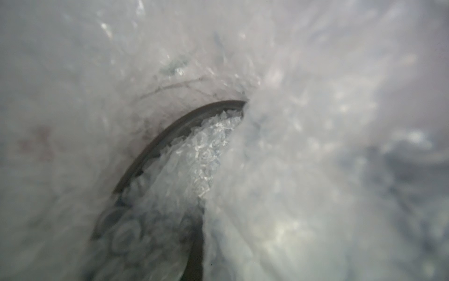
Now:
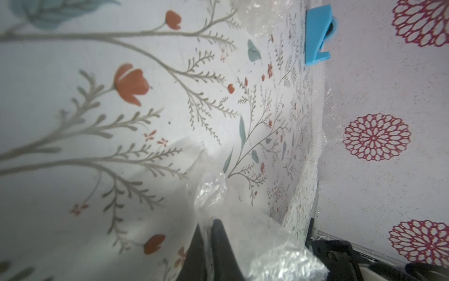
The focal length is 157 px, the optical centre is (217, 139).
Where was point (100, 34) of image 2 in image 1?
out of view
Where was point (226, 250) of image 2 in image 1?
moved
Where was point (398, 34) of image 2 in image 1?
out of view
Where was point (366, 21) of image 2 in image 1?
out of view
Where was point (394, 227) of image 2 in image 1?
out of view
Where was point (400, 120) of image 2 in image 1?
out of view
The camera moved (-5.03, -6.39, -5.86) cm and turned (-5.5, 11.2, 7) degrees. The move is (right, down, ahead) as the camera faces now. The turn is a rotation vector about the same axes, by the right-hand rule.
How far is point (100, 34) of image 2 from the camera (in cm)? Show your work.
In image 1: out of view, so can't triangulate
Estimated depth ~ 5.7 cm
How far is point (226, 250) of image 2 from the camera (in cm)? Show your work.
In image 1: it moved, so can't triangulate
Estimated depth ~ 7.1 cm
